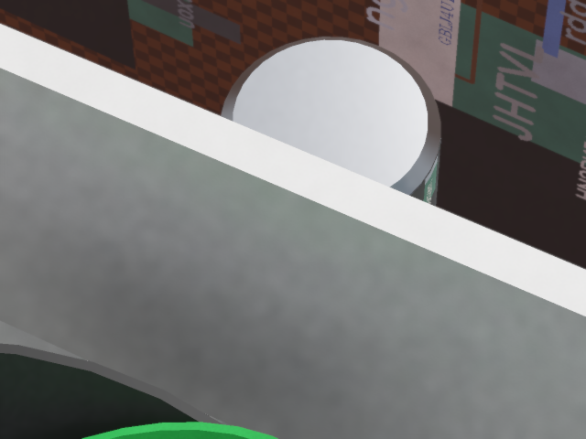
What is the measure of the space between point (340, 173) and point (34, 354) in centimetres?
9.6

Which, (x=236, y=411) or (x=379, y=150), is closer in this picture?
(x=379, y=150)

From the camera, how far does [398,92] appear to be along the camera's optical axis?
0.72 meters

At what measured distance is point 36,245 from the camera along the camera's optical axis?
2.477ft

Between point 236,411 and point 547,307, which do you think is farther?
point 236,411

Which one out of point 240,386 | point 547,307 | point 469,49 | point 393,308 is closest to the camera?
point 547,307

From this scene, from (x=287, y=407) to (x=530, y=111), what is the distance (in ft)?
1.84

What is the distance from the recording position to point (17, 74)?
668 mm

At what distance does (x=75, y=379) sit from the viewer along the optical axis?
0.65 meters

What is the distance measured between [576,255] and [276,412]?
0.65 meters

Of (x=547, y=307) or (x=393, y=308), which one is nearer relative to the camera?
(x=547, y=307)

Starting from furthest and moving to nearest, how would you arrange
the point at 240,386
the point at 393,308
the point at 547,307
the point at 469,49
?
the point at 469,49 > the point at 240,386 > the point at 393,308 > the point at 547,307

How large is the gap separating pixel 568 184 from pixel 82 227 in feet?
2.12

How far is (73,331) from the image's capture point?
2.613 ft

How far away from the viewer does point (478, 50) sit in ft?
4.18

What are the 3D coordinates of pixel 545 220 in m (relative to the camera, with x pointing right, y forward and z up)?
(0.144, 1.379, -0.001)

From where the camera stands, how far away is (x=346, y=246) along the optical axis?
65.9 centimetres

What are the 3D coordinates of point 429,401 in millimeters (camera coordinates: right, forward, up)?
(40, 713, -54)

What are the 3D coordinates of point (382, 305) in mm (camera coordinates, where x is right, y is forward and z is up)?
(25, 677, -24)

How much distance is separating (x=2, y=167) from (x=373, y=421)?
0.450 ft

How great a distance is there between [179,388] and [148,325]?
3.8 centimetres

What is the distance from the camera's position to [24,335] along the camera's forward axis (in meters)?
0.82

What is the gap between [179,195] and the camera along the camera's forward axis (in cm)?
68.1
